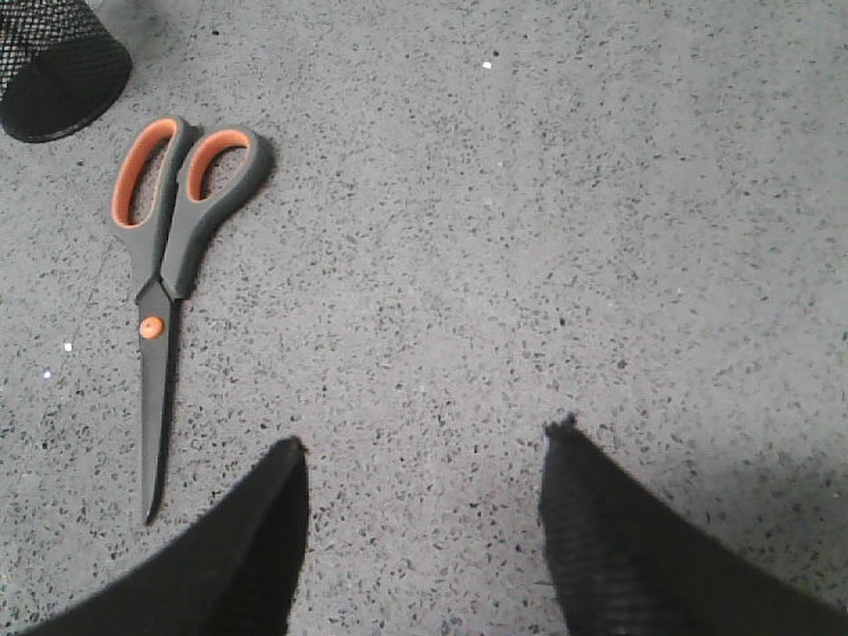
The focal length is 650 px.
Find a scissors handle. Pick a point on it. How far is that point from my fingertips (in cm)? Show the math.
Where the fingertips would meet: at (432, 480), depth: about 11.7 cm
Scissors handle: at (199, 215), depth: about 30.3 cm
Forward = object depth - fingertip depth = 30.3 - 11.7 = 18.6 cm
Right of the fingertips: about -10.7 cm
Down from the fingertips: about -7.3 cm
Straight-line distance = sqrt(forward^2 + right^2 + down^2) = sqrt(18.6^2 + (-10.7)^2 + (-7.3)^2) = 22.7 cm
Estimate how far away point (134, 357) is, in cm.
28.5
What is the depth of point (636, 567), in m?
0.073
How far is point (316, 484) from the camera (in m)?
0.240
